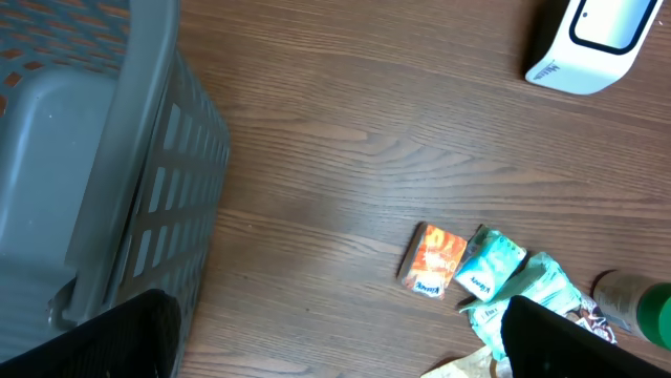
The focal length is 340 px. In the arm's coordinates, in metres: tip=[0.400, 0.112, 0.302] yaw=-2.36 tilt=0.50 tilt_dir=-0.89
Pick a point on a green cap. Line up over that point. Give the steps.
Green cap: at (655, 300)
Spot straight below the gripper: (322, 228)
Gap right in the image ≈ 0.333 m
Gap up in the image ≈ -0.064 m
Image right, in the arm's axes = (cos(yaw), sin(yaw)) = (cos(-2.36), sin(-2.36)) = (-0.710, -0.704)
Image up, in the arm's axes = (-sin(yaw), cos(yaw)) = (0.704, -0.710)
Move = gap right * image right + gap up * image up = 0.333 * (-0.710, -0.704) + (-0.064) * (0.704, -0.710) = (-0.281, -0.189) m
New position = tip + move = (0.400, 0.112) + (-0.281, -0.189) = (0.119, -0.077) m
Distance to move = sqrt((-0.281)^2 + (-0.189)^2) = 0.339 m
Lined up before moving (within 0.02 m)? 0.339 >= 0.02, so no
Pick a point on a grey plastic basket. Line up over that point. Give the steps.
Grey plastic basket: at (115, 132)
Spot straight below the gripper: (322, 228)
Gap right in the image ≈ -0.074 m
Gap up in the image ≈ 0.053 m
Image right, in the arm's axes = (cos(yaw), sin(yaw)) = (cos(-2.36), sin(-2.36)) = (-0.710, -0.704)
Image up, in the arm's axes = (-sin(yaw), cos(yaw)) = (0.704, -0.710)
Move = gap right * image right + gap up * image up = -0.074 * (-0.710, -0.704) + 0.053 * (0.704, -0.710) = (0.090, 0.014) m
New position = tip + move = (0.400, 0.112) + (0.090, 0.014) = (0.490, 0.126) m
Distance to move = sqrt(0.090^2 + 0.014^2) = 0.091 m
Lined up before moving (within 0.02 m)? 0.091 >= 0.02, so no
